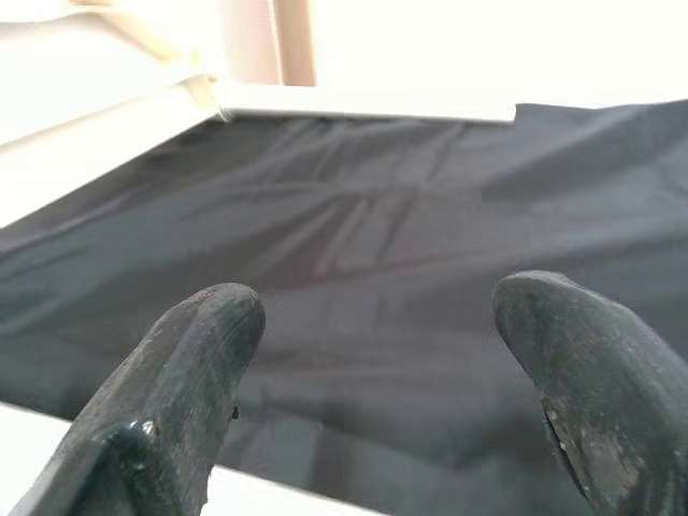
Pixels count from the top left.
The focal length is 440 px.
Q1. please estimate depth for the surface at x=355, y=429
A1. 6.8 in

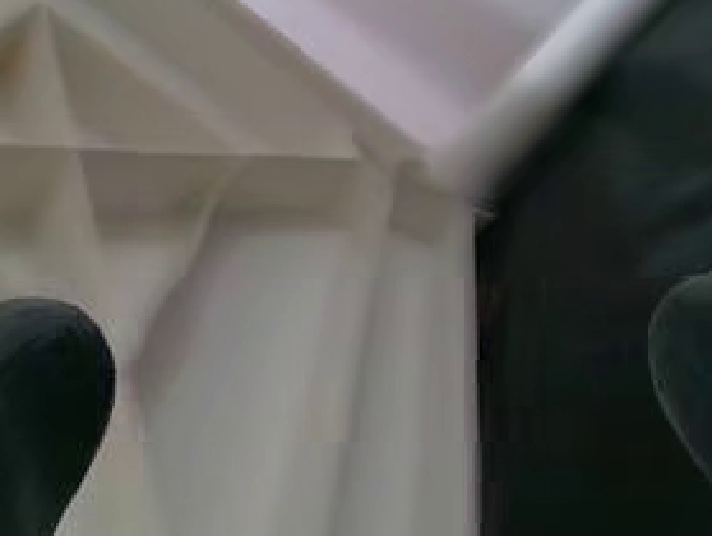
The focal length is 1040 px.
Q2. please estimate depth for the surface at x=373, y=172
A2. 21.0 in

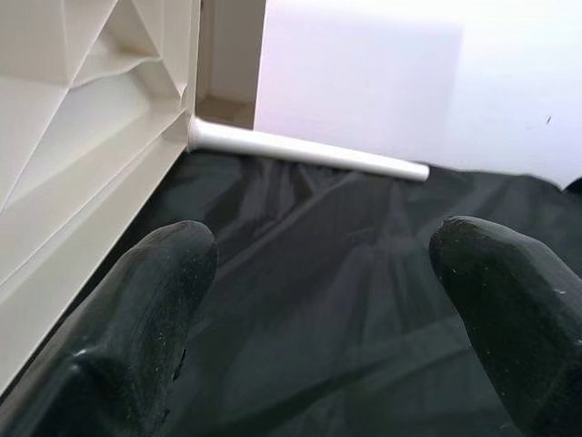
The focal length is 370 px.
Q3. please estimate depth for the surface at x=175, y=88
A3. 16.2 in

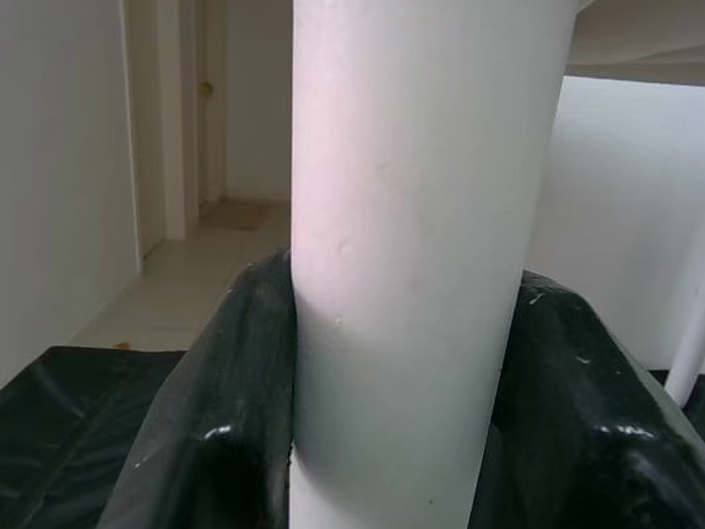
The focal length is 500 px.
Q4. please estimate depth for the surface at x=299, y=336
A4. 2.9 in

